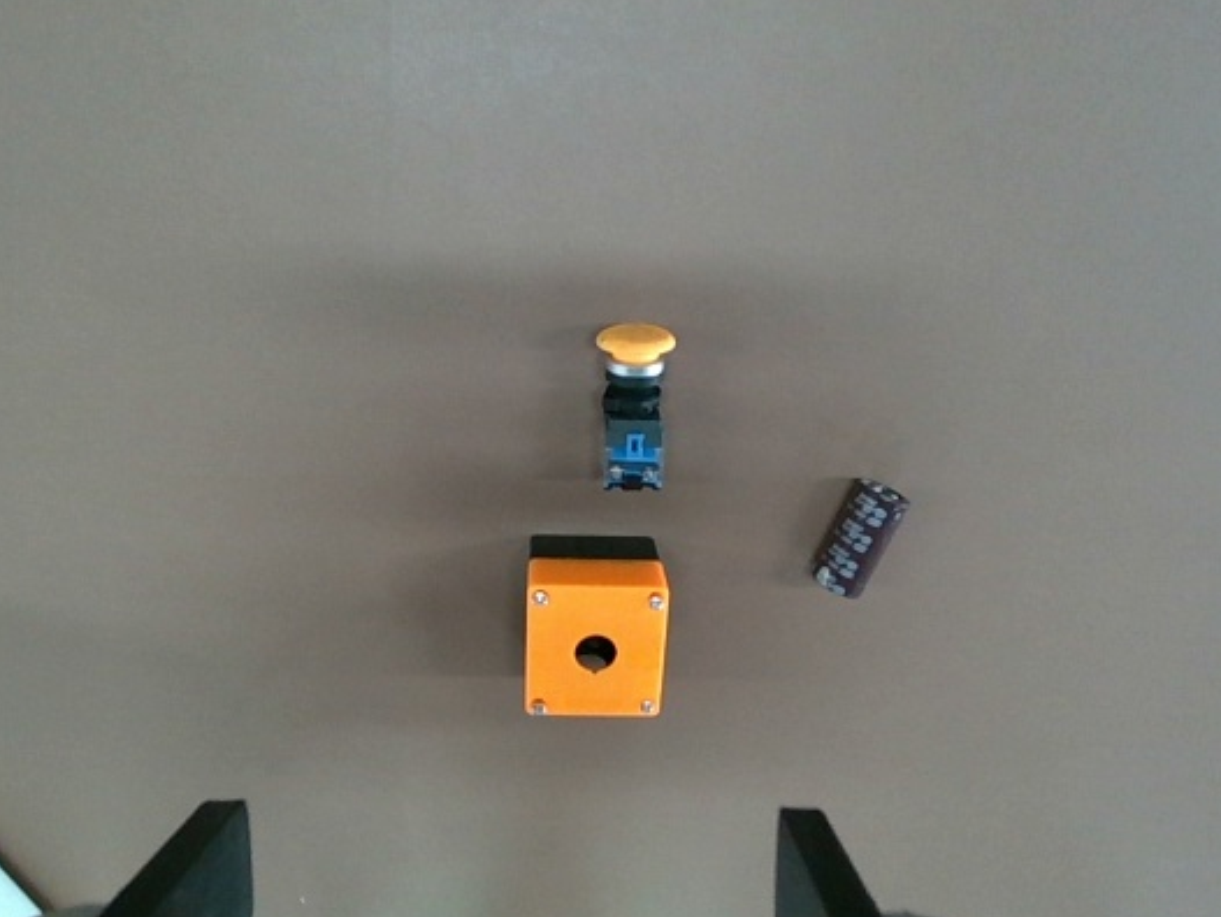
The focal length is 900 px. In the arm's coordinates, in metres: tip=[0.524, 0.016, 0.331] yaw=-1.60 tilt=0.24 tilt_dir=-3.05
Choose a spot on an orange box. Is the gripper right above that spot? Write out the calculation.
Orange box: at (600, 590)
Going straight down, the gripper lands at: (534, 397)
Gap right in the image ≈ 0.030 m
Gap up in the image ≈ -0.085 m
Image right, in the arm's axes = (cos(yaw), sin(yaw)) = (cos(-1.60), sin(-1.60)) = (-0.029, -1.000)
Image up, in the arm's axes = (-sin(yaw), cos(yaw)) = (1.000, -0.029)
Move = gap right × image right + gap up × image up = 0.030 × (-0.029, -1.000) + (-0.085) × (1.000, -0.029) = (-0.086, -0.028) m
Target = tip + move = (0.524, 0.016) + (-0.086, -0.028) = (0.438, -0.012) m
Length of the move = √((-0.086)² + (-0.028)²) = 0.090 m
Lined up (within 0.02 m)? 0.090 ≥ 0.02, so no
